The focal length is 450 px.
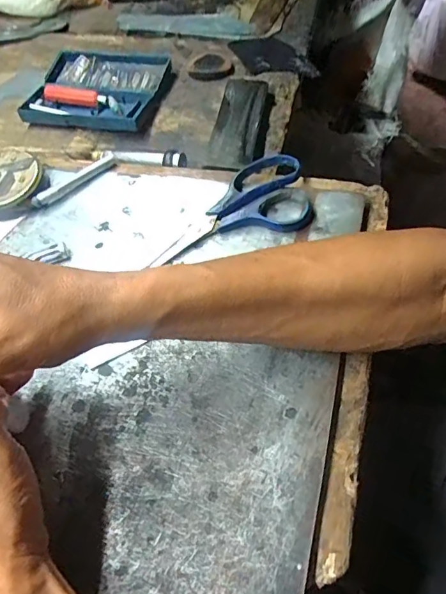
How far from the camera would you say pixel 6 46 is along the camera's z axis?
0.651 metres

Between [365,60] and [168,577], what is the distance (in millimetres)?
949

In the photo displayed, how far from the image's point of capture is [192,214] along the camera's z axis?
0.419 metres

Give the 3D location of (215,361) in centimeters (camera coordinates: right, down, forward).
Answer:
(-0.6, 5.0, 35.0)

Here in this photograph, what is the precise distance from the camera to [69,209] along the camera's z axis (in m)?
0.448

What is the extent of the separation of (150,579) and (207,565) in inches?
1.47

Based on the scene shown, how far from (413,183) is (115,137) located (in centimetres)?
122.7

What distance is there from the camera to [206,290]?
260 mm

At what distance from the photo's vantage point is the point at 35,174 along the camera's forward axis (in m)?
0.449

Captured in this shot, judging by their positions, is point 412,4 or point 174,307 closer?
point 174,307

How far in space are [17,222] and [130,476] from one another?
274 mm

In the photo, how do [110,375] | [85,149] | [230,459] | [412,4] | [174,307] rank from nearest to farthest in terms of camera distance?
[174,307] → [230,459] → [110,375] → [85,149] → [412,4]

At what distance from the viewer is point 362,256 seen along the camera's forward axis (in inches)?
11.38

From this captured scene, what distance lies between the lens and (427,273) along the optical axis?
0.933 ft

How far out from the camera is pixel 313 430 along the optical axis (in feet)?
1.022

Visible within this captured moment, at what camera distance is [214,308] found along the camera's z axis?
268 mm

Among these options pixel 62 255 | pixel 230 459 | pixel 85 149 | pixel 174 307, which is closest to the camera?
pixel 174 307

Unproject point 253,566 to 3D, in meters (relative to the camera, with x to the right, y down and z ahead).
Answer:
(0.019, 0.166, 0.281)

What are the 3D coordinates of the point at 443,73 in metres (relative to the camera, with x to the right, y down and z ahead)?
(0.864, -0.876, 1.778)

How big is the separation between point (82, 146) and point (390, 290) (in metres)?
0.404

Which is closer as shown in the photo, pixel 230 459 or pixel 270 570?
pixel 270 570

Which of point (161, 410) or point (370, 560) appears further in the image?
point (370, 560)

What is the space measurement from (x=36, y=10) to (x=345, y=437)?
0.752 m
